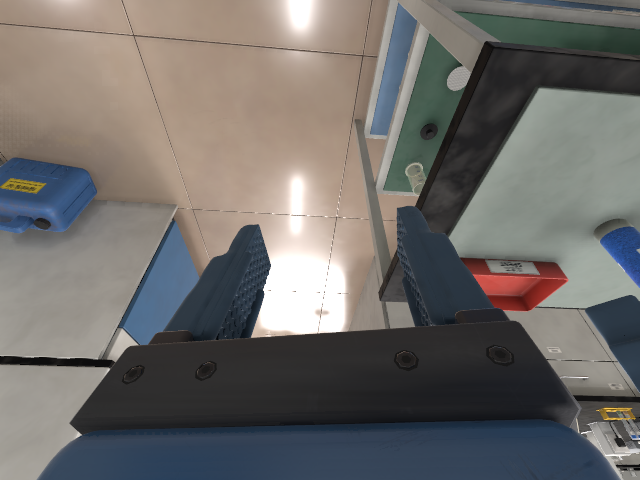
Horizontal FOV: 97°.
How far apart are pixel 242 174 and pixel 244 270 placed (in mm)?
1379

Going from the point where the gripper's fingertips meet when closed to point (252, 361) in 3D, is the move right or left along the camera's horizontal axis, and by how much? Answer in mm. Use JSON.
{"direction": "left", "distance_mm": 20}

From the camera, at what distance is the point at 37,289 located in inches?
45.42

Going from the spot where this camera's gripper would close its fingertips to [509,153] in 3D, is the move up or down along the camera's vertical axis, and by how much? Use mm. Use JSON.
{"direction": "up", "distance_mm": 110}

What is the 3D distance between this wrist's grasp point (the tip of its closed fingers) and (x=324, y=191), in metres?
1.35

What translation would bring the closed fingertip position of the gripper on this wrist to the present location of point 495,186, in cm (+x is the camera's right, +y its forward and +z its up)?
(24.3, 24.9, 7.5)

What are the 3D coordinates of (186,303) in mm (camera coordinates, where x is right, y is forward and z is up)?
(-47, 100, -22)

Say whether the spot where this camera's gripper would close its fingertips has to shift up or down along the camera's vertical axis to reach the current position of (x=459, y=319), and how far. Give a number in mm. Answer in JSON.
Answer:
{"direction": "down", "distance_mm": 22}

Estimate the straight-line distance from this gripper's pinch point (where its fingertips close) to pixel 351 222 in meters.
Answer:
1.51

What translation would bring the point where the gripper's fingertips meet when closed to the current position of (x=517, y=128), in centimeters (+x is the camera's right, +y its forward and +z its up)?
(23.0, 18.6, 13.2)

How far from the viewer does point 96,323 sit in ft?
3.54

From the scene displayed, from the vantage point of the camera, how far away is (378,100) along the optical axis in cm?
104.0

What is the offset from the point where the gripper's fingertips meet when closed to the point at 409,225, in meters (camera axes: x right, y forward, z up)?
(0.034, -0.029, 0.006)

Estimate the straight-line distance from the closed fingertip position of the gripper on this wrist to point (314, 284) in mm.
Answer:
2006

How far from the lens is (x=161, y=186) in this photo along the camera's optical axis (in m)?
1.46

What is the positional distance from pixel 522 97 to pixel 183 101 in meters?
1.21

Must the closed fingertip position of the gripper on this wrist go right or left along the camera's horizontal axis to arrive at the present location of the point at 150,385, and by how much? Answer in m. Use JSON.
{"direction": "left", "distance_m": 0.042}

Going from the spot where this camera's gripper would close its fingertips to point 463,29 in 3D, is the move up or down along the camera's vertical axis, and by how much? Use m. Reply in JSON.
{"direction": "up", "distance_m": 0.264}

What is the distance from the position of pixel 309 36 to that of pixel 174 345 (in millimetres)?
1172

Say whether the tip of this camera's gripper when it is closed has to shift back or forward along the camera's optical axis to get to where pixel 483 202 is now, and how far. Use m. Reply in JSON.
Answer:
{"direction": "forward", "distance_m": 0.271}
